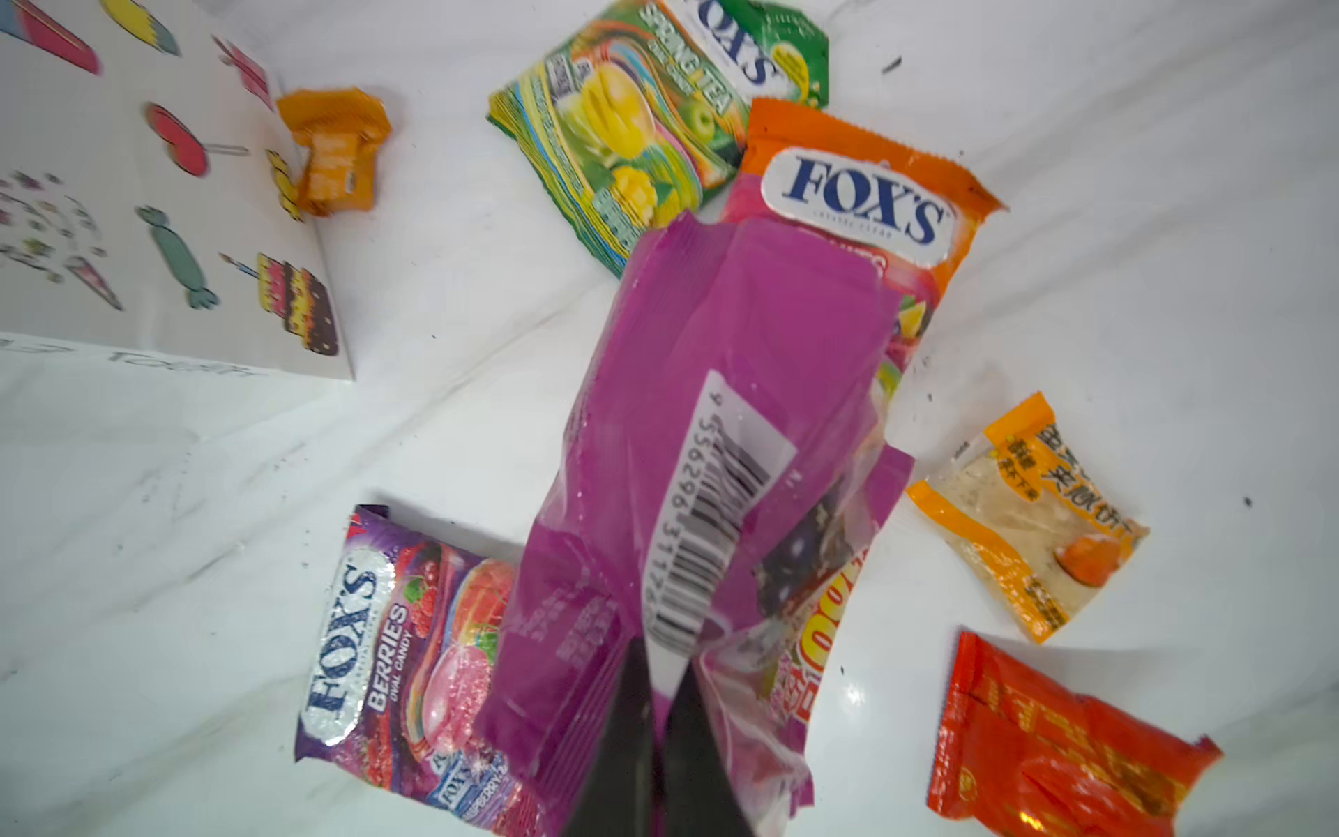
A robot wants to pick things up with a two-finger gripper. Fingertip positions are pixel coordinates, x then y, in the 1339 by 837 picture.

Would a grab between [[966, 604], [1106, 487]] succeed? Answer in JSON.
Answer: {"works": true}

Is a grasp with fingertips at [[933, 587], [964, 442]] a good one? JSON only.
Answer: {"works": false, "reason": "finger_hits_object"}

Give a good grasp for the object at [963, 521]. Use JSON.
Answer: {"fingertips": [[965, 603], [1103, 485]]}

